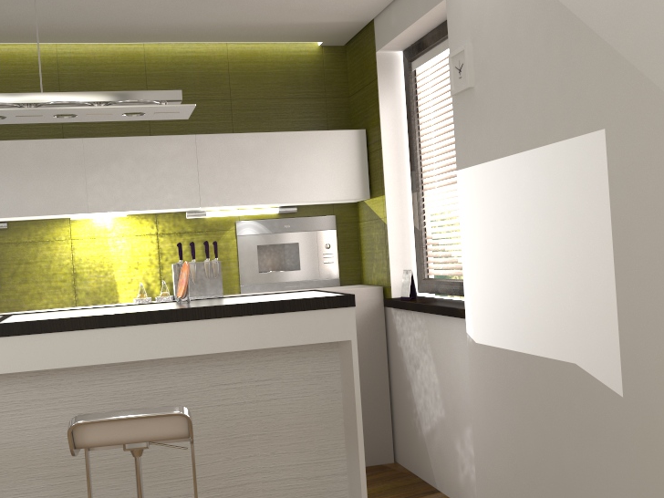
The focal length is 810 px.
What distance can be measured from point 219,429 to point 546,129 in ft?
6.04

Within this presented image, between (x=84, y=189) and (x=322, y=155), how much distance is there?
143cm

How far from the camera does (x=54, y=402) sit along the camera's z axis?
332cm

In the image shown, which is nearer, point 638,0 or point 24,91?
point 638,0

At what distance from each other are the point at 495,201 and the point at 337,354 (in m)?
0.99

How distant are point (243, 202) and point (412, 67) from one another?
127 centimetres

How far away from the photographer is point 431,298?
4574 mm

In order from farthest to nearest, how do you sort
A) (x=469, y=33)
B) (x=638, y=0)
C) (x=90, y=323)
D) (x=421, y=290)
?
(x=421, y=290) > (x=469, y=33) > (x=90, y=323) > (x=638, y=0)

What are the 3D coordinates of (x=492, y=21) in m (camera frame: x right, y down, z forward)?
(0.63, -0.89, 3.22)

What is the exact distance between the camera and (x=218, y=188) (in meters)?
4.80

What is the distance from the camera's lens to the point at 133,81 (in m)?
5.01

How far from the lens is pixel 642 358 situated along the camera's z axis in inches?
96.5

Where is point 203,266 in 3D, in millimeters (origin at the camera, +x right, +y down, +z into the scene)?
(-789, 110, 4952)

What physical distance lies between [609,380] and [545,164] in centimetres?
79

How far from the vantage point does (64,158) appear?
180 inches

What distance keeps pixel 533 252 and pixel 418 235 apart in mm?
1796

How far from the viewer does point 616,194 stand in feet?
8.31

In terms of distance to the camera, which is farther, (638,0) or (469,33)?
(469,33)

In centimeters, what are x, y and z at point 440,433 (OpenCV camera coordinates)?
(57, 98, 427)

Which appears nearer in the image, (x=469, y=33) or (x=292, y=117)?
(x=469, y=33)

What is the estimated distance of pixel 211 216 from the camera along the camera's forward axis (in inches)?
200

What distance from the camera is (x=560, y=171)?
2.82 meters

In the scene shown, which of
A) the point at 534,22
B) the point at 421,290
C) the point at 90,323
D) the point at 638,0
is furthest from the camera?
the point at 421,290
